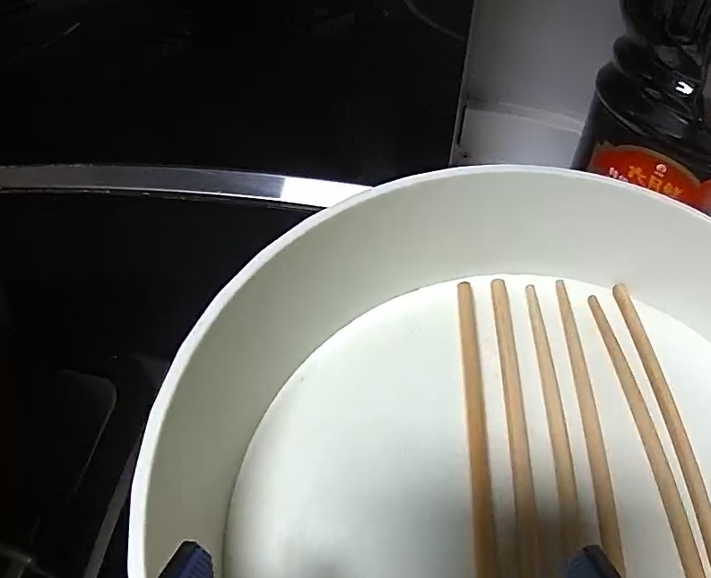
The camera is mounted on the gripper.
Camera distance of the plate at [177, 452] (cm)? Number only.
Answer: 14.9
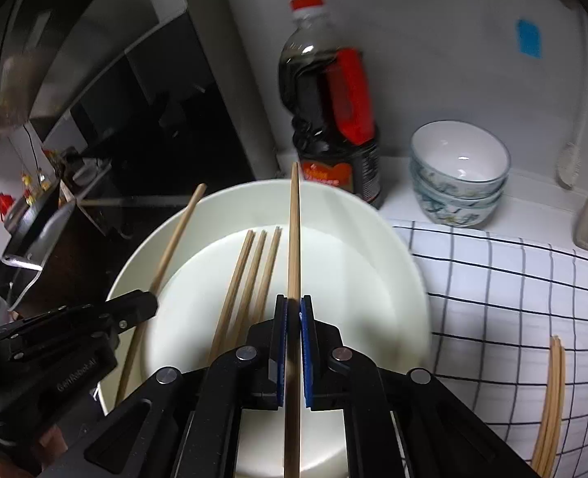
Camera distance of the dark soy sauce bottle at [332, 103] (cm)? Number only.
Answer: 21.6
